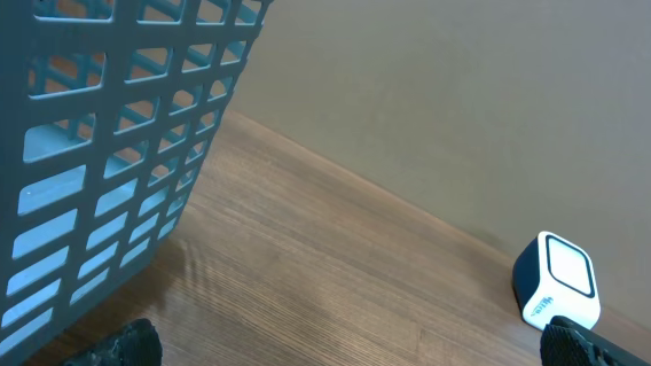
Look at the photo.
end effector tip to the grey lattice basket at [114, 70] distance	4.8 inches
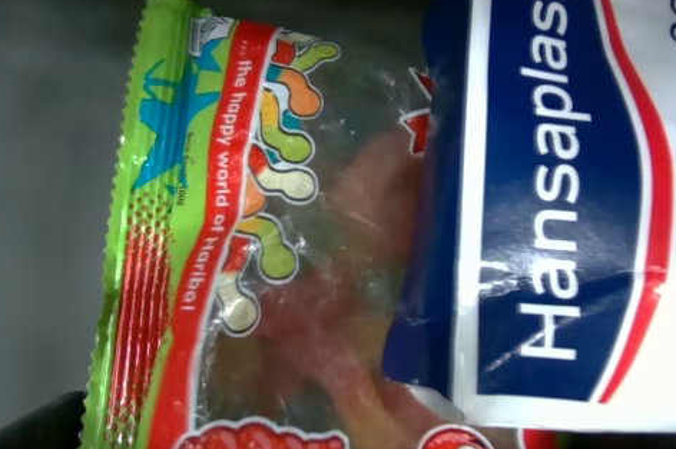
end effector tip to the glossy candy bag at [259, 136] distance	2.3 inches
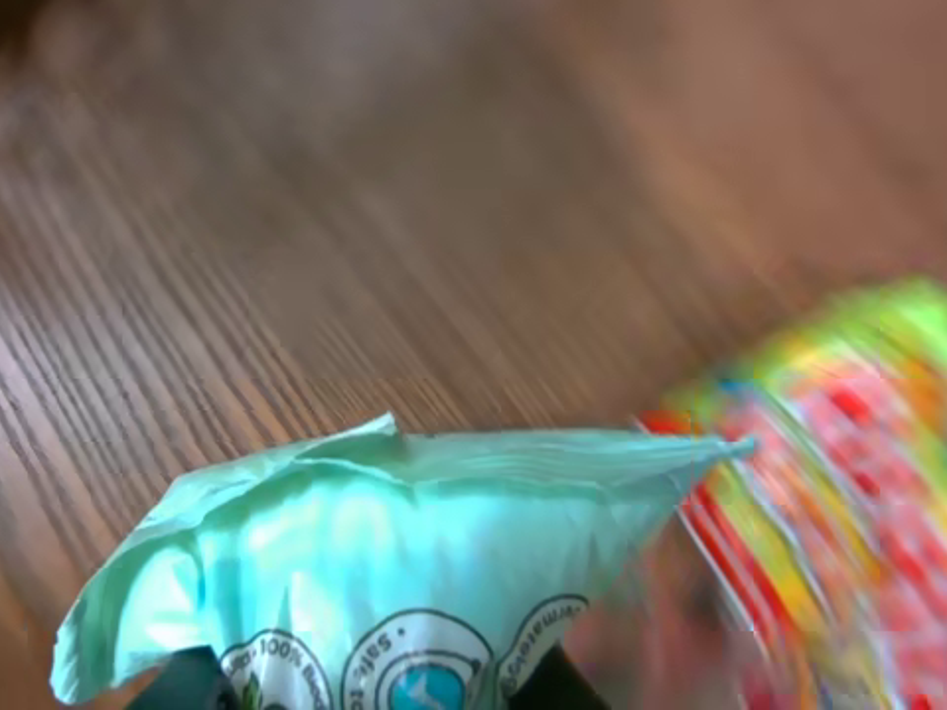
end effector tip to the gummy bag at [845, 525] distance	6.5 inches
